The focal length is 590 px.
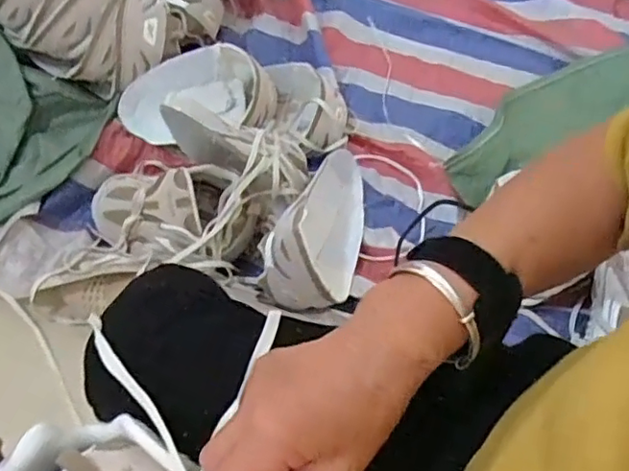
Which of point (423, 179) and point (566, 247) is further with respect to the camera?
point (423, 179)

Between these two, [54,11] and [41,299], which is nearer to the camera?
[41,299]

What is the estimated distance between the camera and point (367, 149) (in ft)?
3.116

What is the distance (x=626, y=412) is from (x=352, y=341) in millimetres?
126

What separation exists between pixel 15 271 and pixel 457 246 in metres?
0.673

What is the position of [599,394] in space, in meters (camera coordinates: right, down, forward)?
(0.117, 0.065, 0.241)

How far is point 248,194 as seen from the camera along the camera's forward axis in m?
0.794

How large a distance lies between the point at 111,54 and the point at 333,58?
15.12 inches

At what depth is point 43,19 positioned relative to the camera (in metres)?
0.872

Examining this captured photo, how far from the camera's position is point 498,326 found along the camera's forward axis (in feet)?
1.140

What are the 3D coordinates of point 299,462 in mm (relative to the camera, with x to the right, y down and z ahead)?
(-7, 108, 280)

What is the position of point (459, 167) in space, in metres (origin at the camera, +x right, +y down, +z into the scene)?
(0.220, -0.103, 0.891)

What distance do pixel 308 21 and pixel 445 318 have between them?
2.790 feet

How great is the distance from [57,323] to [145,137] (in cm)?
31.1

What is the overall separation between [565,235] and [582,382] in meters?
0.097

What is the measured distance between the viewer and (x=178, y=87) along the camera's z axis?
92.3 cm

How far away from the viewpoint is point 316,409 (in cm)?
28.2

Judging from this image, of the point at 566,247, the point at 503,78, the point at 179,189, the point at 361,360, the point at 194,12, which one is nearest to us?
the point at 361,360

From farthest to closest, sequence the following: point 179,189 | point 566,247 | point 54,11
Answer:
point 54,11 > point 179,189 > point 566,247

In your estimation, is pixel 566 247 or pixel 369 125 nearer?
pixel 566 247

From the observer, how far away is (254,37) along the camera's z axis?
1087 millimetres

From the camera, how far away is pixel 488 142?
0.889 meters

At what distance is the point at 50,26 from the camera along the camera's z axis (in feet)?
2.886
